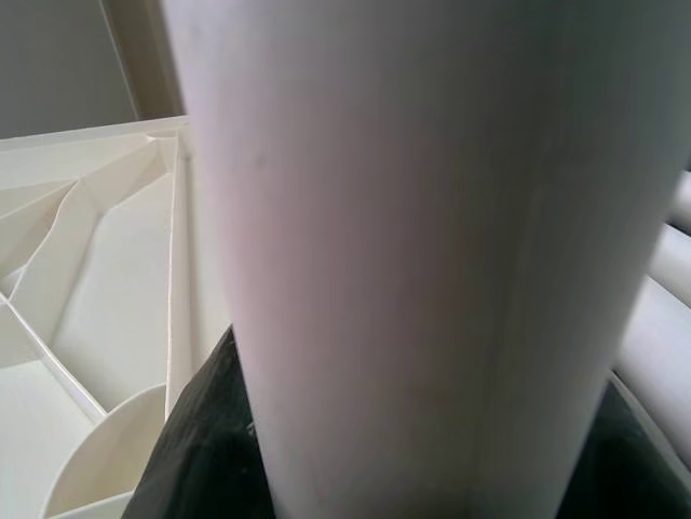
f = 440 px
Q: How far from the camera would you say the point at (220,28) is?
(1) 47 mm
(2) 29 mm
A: 1
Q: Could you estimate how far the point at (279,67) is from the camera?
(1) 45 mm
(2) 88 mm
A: 1
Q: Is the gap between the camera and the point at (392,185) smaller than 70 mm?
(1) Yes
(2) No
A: 1
